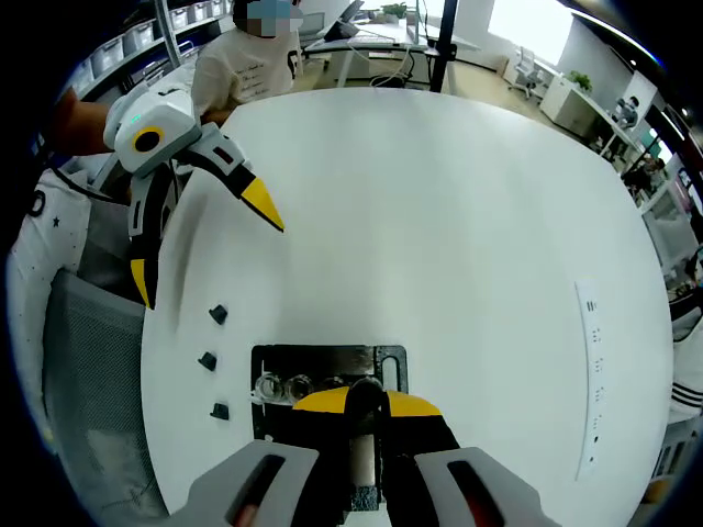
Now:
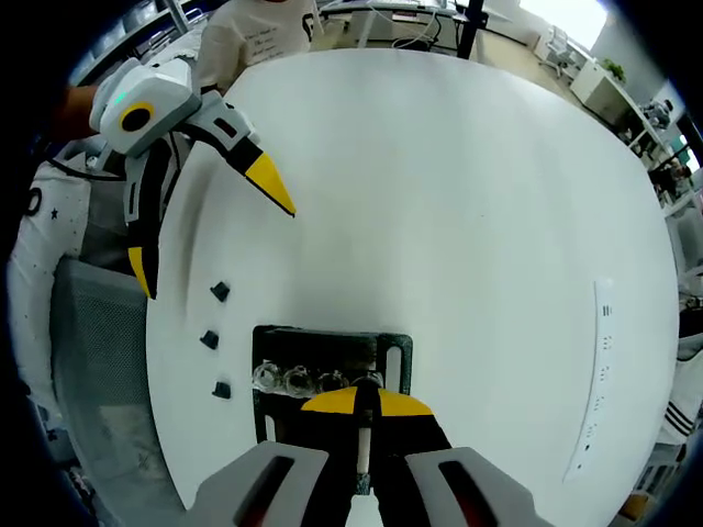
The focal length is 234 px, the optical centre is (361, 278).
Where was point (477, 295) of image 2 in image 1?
[462, 304]
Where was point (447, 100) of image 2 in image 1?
[423, 129]
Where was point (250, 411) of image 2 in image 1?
[250, 431]
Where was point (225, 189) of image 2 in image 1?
[218, 216]
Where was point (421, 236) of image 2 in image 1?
[405, 254]
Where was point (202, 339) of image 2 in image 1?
[200, 361]
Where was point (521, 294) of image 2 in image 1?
[504, 299]
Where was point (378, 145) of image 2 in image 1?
[362, 174]
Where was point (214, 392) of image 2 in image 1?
[212, 413]
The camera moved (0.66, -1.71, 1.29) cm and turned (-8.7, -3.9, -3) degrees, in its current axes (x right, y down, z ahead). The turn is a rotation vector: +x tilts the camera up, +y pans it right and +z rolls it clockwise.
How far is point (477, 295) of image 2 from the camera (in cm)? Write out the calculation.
Match in image 1: (462, 304)
Lens distortion: too large to triangulate
Estimated depth ≈ 19.2 cm
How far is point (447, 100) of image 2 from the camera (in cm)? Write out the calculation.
Match in image 1: (423, 129)
Lens distortion: too large to triangulate
Estimated depth ≈ 24.3 cm
